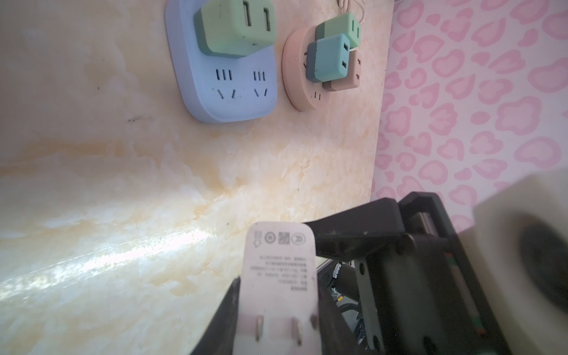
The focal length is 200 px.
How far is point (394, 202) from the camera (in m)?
0.110
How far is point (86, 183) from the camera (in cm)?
13.2
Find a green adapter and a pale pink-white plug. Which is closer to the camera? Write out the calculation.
Green adapter: pixel (237, 27), depth ≈ 12.1 cm
Pale pink-white plug: pixel (281, 267), depth ≈ 8.4 cm
Comparison: 8.4 < 12.1
Answer: pale pink-white plug
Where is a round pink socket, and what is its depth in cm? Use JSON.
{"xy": [298, 92], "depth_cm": 26.4}
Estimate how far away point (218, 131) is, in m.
0.203
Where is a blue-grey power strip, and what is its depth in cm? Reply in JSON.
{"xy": [227, 92], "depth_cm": 17.0}
